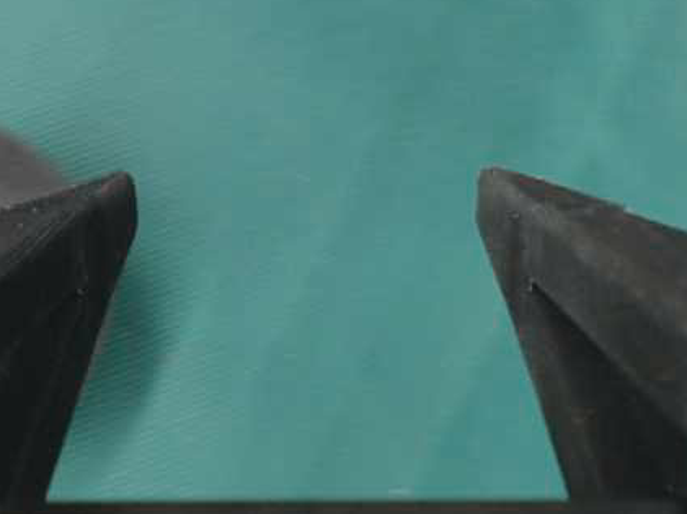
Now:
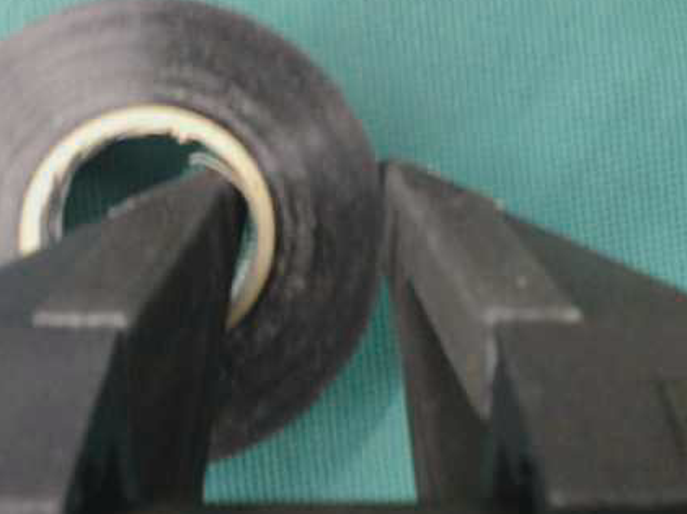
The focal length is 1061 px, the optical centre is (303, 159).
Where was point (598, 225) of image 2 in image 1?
[299, 247]
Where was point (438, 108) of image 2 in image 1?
[159, 168]
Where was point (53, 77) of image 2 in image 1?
out of view
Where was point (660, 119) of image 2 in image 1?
[339, 157]
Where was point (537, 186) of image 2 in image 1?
[247, 221]
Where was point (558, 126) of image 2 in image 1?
[259, 172]
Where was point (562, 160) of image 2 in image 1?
[264, 198]
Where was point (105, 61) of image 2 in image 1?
out of view
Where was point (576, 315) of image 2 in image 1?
on the gripper
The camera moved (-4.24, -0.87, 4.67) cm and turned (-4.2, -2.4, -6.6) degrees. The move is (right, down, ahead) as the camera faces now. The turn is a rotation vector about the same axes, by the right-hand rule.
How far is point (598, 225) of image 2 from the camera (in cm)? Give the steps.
Same point in image 1: (299, 247)
Lens distortion: small
With the camera's turn undone = (299, 247) rotated by (4.2, 2.4, 6.6) degrees = (338, 171)
Parallax in x = 338 - 598 = -260 px
Pixels from centre = 338 - 303 = 35 px
Depth = (focal length * move right - pixels from centre * move ahead) / parallax = (1061 * (-4.24) - 35 * 4.67) / (-260) = (-4498.64 - 163.45) / (-260) = -4662.09 / (-260) = 17.9 cm
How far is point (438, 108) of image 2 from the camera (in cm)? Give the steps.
Same point in image 1: (159, 168)
Lens distortion: small
With the camera's turn undone = (159, 168) rotated by (4.2, 2.4, 6.6) degrees = (208, 76)
Parallax in x = 208 - 438 = -230 px
Pixels from centre = 208 - 303 = -95 px
Depth = (focal length * move right - pixels from centre * move ahead) / parallax = (1061 * (-4.24) - (-95) * 4.67) / (-230) = (-4498.64 - (-443.65)) / (-230) = -4054.99 / (-230) = 17.6 cm
